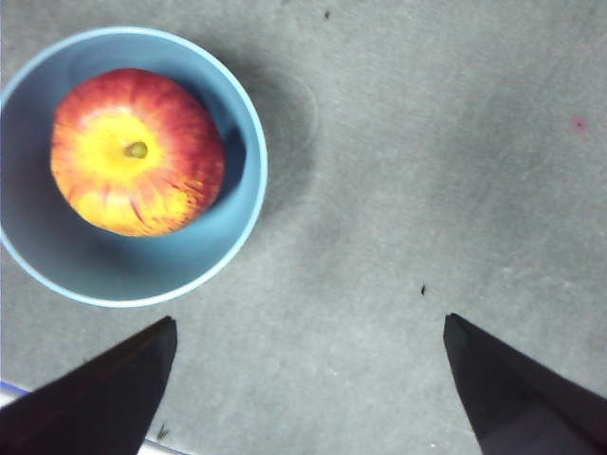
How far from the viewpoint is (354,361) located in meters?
0.24

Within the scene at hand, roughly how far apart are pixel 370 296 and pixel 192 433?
123 millimetres

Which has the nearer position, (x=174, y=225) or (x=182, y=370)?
(x=174, y=225)

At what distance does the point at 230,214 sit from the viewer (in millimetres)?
218

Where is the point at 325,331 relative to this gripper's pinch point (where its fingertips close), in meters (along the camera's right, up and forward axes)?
(0.007, -0.029, 0.116)

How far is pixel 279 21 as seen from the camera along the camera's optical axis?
246mm

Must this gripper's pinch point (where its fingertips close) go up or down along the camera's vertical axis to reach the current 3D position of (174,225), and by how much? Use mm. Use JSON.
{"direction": "up", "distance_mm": 30}

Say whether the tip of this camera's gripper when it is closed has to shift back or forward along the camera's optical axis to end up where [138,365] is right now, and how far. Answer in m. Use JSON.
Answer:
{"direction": "back", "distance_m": 0.024}

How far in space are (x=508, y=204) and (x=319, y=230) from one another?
0.11m

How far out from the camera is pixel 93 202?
175mm

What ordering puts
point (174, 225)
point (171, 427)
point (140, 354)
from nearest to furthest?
point (140, 354) < point (174, 225) < point (171, 427)

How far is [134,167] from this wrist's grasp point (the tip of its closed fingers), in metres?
0.10

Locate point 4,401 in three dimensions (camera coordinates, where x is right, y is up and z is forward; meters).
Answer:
(-0.162, -0.093, 0.225)

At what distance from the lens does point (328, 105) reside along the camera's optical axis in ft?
0.80

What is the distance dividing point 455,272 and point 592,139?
0.371 feet

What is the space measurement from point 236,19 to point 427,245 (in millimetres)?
169

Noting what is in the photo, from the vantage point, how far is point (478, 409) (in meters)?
0.10

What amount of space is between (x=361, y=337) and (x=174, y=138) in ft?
0.47

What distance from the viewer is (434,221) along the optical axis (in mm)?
245

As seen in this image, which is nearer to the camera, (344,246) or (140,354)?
(140,354)

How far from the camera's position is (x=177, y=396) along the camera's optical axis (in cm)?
23.4

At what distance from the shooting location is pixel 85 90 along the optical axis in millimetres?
175

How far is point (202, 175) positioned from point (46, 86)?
81 millimetres

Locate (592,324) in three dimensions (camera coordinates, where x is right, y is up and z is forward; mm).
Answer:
(162, -57, 247)

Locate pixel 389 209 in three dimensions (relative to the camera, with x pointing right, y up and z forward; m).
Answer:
(0.045, 0.009, 0.244)

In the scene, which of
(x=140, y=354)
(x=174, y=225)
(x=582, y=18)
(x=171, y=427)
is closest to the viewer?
(x=140, y=354)

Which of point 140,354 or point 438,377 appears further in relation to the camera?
point 438,377
